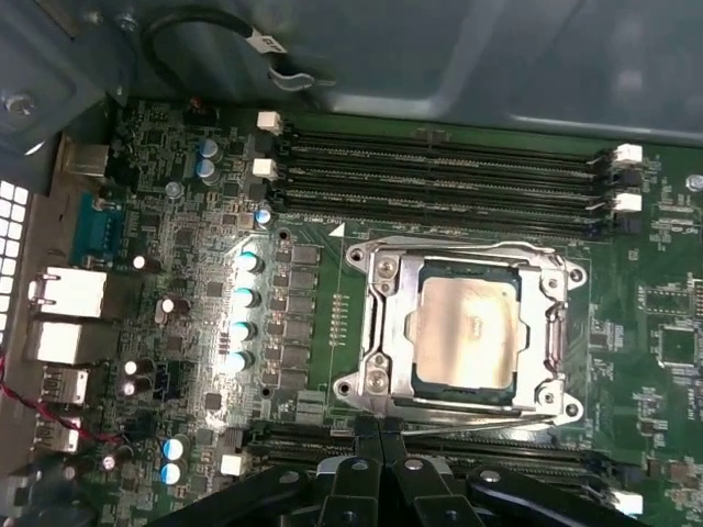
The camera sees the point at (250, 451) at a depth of 165 millimetres.
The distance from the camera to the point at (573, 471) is 173 millimetres.
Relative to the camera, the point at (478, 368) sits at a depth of 173 millimetres.
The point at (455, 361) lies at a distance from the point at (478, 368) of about 9 millimetres.
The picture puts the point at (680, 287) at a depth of 185 millimetres.
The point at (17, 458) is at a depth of 154 millimetres.
